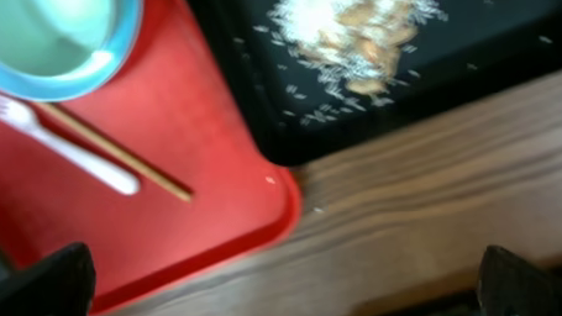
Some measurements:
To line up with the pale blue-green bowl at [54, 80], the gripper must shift left.
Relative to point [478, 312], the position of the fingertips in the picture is higher.
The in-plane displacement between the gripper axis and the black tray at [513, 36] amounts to 16 cm right and 0 cm up.
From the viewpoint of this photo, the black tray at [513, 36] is 29 cm away.
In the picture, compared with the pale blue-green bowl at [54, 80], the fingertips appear lower.
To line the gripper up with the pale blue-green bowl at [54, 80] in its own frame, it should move 19 cm left and 4 cm down.
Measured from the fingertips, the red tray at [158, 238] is 32 cm away.
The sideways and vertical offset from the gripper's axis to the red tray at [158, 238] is 12 cm left and 20 cm down.
